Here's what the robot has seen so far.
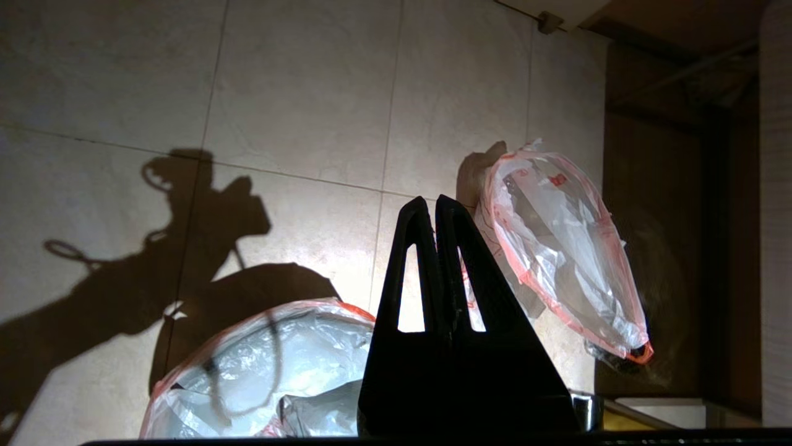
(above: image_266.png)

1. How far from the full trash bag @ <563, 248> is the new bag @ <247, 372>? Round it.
Best guess: 19 in.
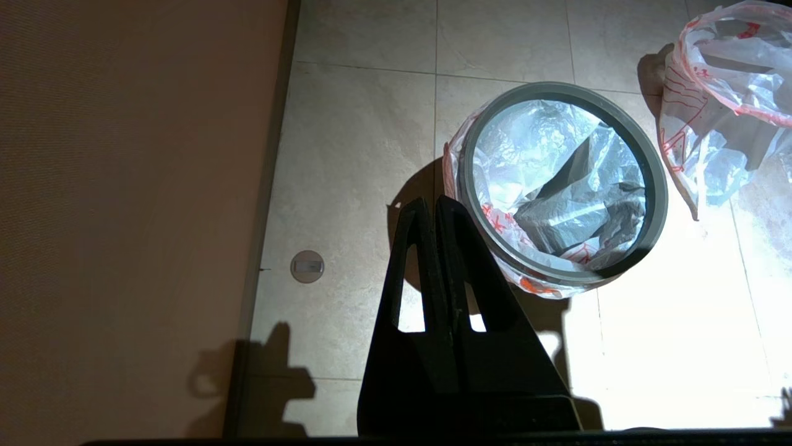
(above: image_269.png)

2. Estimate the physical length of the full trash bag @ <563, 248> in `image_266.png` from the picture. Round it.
Looks like 14 in.
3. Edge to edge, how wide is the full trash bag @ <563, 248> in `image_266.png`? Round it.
Looks like 7 in.
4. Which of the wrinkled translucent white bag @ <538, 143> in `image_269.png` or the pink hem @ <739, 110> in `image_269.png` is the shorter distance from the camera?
That would be the wrinkled translucent white bag.
